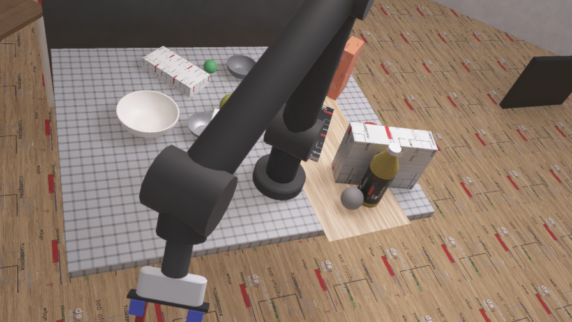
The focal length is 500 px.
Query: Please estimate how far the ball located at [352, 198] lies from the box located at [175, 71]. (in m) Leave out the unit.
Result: 0.60
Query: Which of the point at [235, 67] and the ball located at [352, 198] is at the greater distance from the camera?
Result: point at [235, 67]
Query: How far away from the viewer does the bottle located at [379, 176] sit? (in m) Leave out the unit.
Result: 1.19
